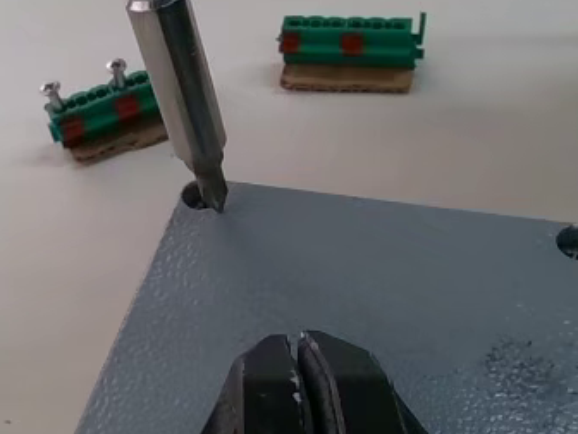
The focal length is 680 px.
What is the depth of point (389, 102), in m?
0.235
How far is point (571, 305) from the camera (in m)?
0.108
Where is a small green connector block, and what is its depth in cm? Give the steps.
Pixel: (338, 42)
Endpoints: (279, 41), (422, 41)
Size in pixels = 422 − 279 = 143 px
True size ≈ 4.9 cm
Distance from the camera = focal length × true size / size in pixels = 680 × 4.9 / 143 = 23.3 cm
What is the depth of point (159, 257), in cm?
12.5
